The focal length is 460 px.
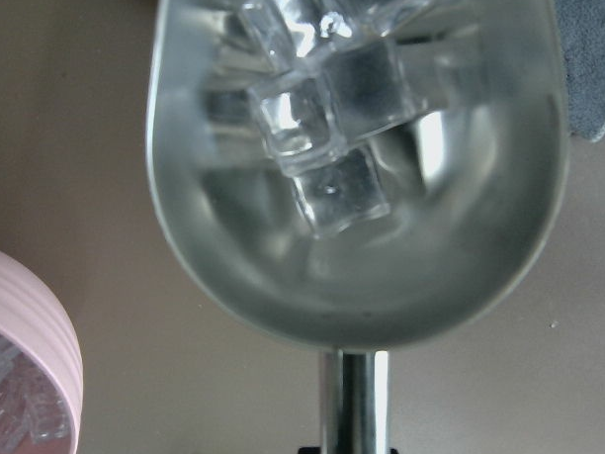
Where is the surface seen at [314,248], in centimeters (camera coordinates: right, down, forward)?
(0.3, 0.5, 10.7)

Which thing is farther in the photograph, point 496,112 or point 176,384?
point 176,384

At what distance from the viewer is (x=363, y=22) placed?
10.2 centimetres

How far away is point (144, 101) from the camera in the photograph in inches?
10.36

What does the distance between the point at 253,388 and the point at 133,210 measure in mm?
182

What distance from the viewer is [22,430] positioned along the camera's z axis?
30.5 centimetres

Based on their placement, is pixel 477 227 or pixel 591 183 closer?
pixel 477 227

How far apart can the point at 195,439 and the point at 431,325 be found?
1.169 feet

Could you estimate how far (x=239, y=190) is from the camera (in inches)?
4.28

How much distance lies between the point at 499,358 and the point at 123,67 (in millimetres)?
368

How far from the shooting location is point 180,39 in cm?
10.4

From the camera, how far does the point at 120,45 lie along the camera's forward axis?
24.7 centimetres

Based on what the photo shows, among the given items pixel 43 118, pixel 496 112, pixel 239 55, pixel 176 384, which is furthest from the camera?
pixel 176 384

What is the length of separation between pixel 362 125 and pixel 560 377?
1.370 ft

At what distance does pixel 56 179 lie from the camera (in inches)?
10.99

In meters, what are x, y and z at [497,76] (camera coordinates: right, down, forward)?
(0.054, -0.042, 0.126)

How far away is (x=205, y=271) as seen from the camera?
0.354 ft

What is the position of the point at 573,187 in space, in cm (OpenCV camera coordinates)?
(19.2, -2.8, 32.0)

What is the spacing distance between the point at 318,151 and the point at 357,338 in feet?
0.140

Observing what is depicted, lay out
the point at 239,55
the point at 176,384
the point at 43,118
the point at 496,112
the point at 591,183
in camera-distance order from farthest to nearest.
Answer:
the point at 176,384, the point at 591,183, the point at 43,118, the point at 496,112, the point at 239,55

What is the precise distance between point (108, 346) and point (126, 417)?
7.9 cm

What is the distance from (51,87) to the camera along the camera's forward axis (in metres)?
0.254

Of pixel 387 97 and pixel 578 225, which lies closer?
pixel 387 97
